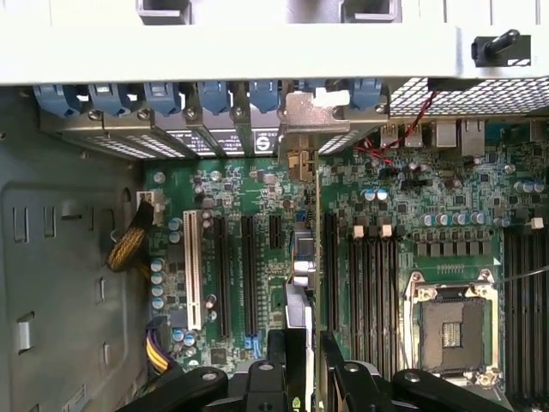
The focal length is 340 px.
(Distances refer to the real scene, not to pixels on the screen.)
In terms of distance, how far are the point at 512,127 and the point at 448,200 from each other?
7.3cm

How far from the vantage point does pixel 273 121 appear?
0.154 metres

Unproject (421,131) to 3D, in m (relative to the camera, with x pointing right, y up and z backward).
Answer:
(0.106, 0.056, -0.242)

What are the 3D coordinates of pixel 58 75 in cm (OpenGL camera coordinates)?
(-6.4, 4.0, -9.9)

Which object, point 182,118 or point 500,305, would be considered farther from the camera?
point 500,305

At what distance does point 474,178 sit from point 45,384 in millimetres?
297

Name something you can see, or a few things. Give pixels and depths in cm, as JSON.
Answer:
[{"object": "CPU socket", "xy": [451, 330], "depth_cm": 26.2}, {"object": "gpu", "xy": [298, 300], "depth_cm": 13.6}]

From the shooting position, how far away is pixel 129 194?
23.9 centimetres

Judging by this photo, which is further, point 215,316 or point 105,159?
point 215,316

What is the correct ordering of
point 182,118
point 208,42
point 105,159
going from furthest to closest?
point 105,159, point 182,118, point 208,42

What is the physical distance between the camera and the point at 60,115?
13.2 centimetres

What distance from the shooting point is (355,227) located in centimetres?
23.9

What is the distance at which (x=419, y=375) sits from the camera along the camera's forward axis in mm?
91

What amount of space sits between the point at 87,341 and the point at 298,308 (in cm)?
12.1

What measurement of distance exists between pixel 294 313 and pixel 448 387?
57 mm

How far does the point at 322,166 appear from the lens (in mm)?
256

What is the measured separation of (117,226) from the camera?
21.9 centimetres

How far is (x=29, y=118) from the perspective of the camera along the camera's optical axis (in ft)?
0.441
